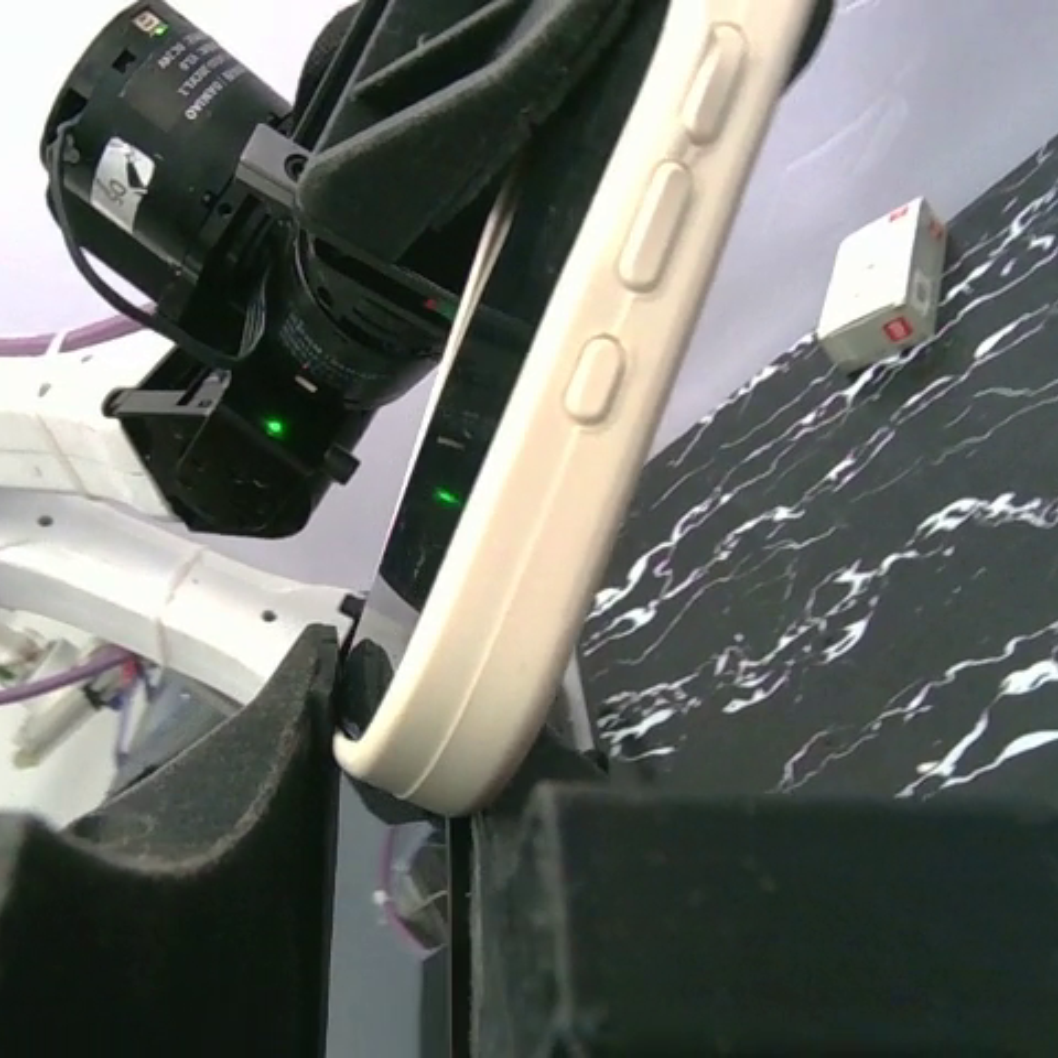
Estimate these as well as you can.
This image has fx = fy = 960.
Hey, how wide's the white box? Report lengths in centimetres.
6.2
Which is at a greater distance from the camera, the white box or the beige case at pixel [439, 750]?
white box
Determine the distance from the beige case at pixel [439, 750] to the white box at pixel [887, 263]. Report lengths in centimetres.
56.9
